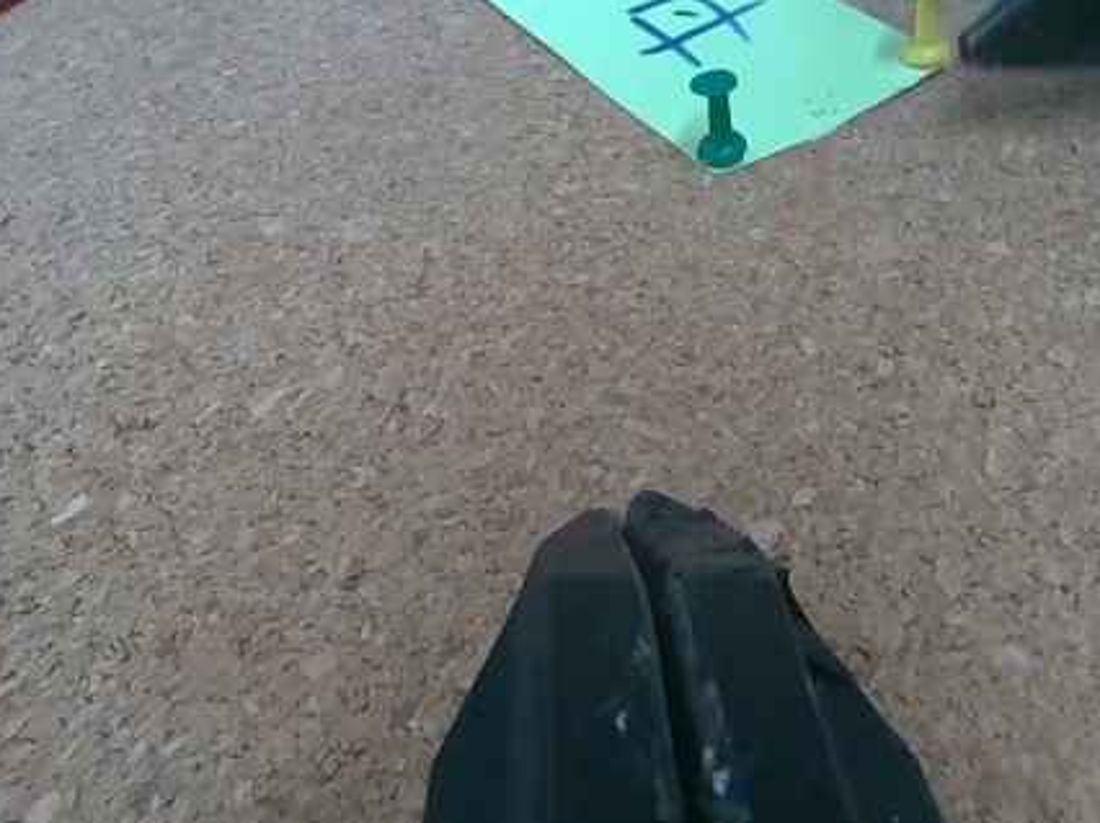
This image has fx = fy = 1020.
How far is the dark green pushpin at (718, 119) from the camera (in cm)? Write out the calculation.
Real size: about 1.5 cm
Opposite edges: (713, 70), (723, 165)
Size in the image = sqrt((723 - 713)^2 + (165 - 70)^2) = 96 px
Depth = focal length * real size / size in the image = 1020 * 1.5 / 96 = 15.9 cm
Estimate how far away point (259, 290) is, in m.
0.139
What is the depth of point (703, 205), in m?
0.147
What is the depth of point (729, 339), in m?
0.128
